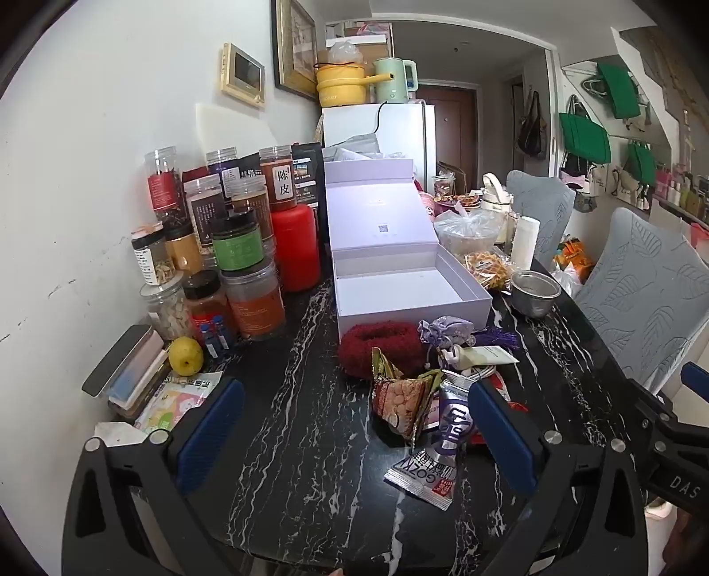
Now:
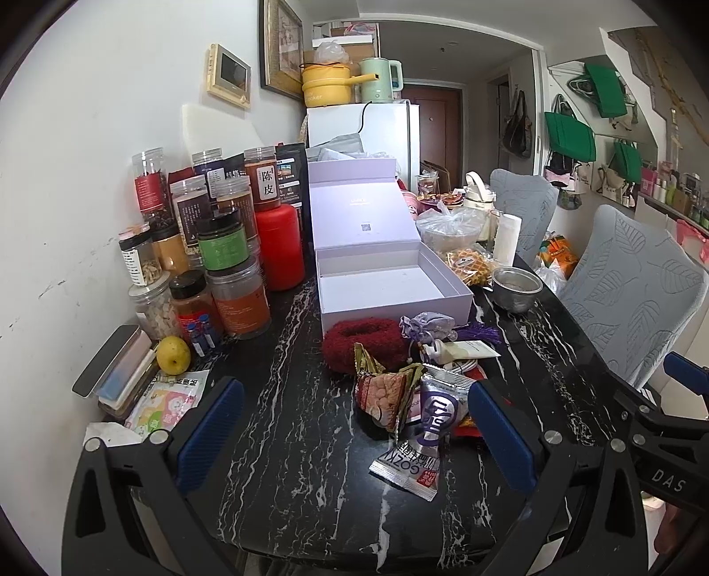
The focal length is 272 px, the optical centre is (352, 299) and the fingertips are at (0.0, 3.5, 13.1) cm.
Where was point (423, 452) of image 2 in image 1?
[440, 461]
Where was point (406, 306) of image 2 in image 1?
[424, 310]
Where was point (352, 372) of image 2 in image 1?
[368, 377]
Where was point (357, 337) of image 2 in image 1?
[374, 341]
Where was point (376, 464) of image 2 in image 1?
[391, 471]
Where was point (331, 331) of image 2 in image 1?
[348, 334]
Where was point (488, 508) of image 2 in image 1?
[503, 518]
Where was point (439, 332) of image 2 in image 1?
[458, 337]
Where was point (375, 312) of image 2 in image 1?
[393, 315]
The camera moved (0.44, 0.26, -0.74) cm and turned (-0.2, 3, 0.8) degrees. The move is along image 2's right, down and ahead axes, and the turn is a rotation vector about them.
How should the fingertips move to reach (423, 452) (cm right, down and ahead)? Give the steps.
Same point in image 1: (440, 461)
Lens distortion: too large to triangulate
Estimated depth: about 20.1 cm
Right of the camera: about 6.0 cm
Down from the camera: about 13.1 cm
Offset = (right, down, depth) - fingertips = (6.0, 13.1, 20.1) - (0.0, 3.5, 13.1) = (6.0, 9.6, 7.0) cm
Between the fingers? no
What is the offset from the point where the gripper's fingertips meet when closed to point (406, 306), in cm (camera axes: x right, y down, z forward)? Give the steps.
Same point in image 1: (424, 310)
Lens distortion: small
Without the rotation = (424, 310) rotated by (0.2, -3, -0.8) degrees = (409, 308)
Parallax in x = 409 - 406 = 3 px, too small to triangulate
Estimated depth: about 35.8 cm
Right of the camera = (x - centre x) * depth / focal length = (406 - 352) * 35.8 / 272 = 7.1 cm
Down from the camera = (y - centre y) * depth / focal length = (306 - 299) * 35.8 / 272 = 0.9 cm
Offset = (right, down, depth) - fingertips = (7.1, 0.9, 35.8) - (0.0, 3.5, 13.1) = (7.1, -2.6, 22.7) cm
Between the fingers? no
